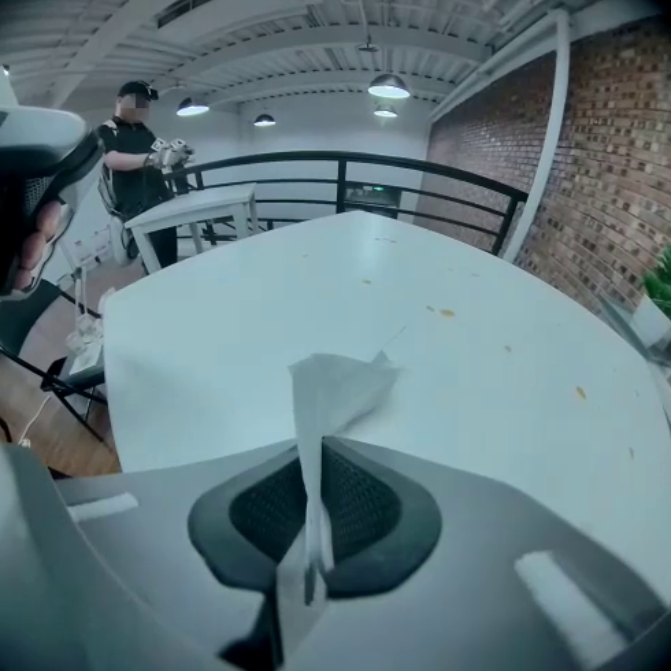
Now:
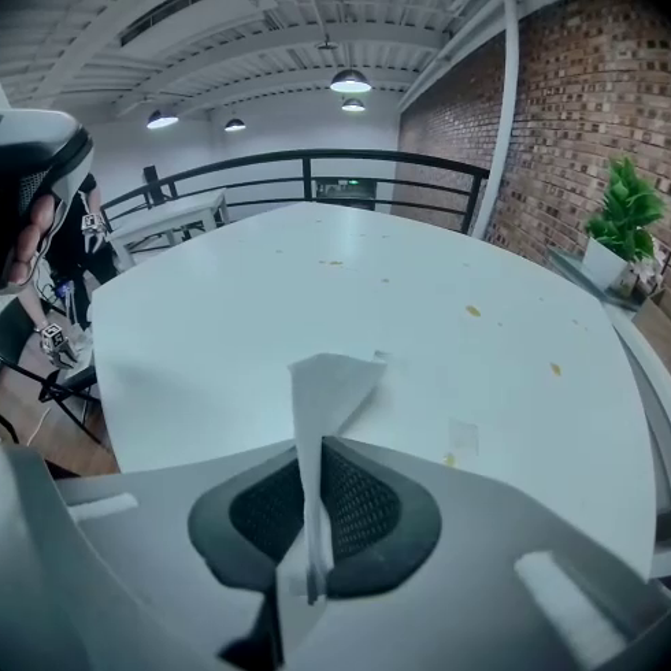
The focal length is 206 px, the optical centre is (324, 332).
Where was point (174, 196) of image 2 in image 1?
[200, 186]
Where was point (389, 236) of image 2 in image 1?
[478, 275]
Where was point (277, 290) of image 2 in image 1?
[394, 357]
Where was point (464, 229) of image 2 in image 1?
[495, 250]
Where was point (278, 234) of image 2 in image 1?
[352, 254]
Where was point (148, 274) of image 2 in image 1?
[180, 287]
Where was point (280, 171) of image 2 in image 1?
[310, 171]
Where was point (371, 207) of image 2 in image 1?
[395, 216]
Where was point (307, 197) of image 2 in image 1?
[338, 202]
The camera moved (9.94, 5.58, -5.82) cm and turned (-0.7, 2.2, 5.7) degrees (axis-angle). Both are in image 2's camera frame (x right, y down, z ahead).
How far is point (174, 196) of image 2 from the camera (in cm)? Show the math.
Match in image 1: (200, 186)
Lens distortion: too large to triangulate
Depth by eye ≈ 163.1 cm
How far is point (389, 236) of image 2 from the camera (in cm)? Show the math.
Match in image 1: (478, 275)
Lens distortion: too large to triangulate
Depth by eye ≈ 32.9 cm
